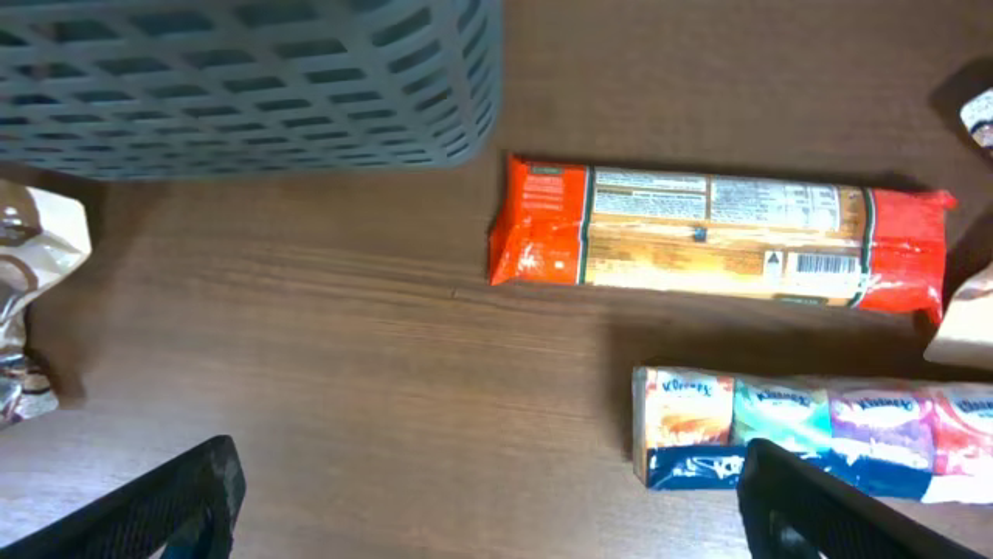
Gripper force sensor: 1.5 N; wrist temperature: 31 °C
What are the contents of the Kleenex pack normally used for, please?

Wiping or blowing the nose

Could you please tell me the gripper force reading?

1.5 N

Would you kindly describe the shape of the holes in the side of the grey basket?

Small, elongated slots

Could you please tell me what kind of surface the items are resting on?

A brown wooden surface

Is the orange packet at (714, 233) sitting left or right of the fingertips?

Right

